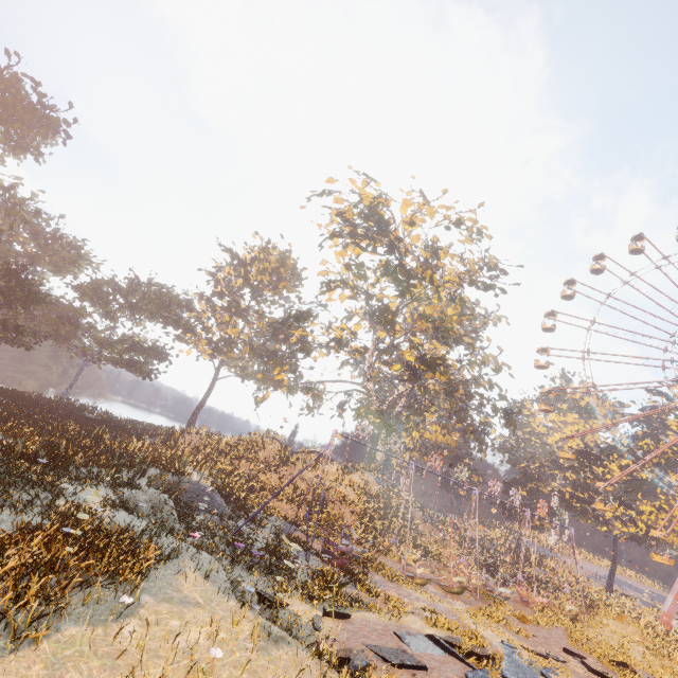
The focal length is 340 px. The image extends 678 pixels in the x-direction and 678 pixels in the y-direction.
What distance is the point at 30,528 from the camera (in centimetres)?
700

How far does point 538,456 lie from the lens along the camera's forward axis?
76.6 metres

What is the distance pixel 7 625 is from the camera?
4.57m

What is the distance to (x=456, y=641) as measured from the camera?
12.6m

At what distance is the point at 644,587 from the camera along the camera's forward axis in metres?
56.2

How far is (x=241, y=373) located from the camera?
2327 inches

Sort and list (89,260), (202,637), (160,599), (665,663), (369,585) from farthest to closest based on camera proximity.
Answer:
(89,260), (665,663), (369,585), (160,599), (202,637)

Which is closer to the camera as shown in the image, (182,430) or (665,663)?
(665,663)

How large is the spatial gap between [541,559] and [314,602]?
56.1 meters

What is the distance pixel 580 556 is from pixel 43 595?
82.0 meters

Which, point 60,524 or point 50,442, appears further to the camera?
point 50,442

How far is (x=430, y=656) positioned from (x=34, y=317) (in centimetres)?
5230

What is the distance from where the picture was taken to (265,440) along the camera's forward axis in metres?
33.4

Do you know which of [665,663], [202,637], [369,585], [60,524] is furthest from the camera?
[665,663]

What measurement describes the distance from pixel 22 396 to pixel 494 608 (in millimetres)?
35682

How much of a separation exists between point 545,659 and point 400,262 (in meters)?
22.8

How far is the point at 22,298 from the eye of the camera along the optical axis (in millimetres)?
24266

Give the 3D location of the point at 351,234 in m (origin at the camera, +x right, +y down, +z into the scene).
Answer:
(0.92, -7.84, 25.48)

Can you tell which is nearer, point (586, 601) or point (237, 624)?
point (237, 624)

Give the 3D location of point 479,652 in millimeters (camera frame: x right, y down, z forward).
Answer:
(4839, 10793, 11688)

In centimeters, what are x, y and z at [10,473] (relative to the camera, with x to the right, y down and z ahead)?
(-968, 394, 998)

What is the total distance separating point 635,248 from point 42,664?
202ft

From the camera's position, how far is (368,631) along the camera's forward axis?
1090 centimetres
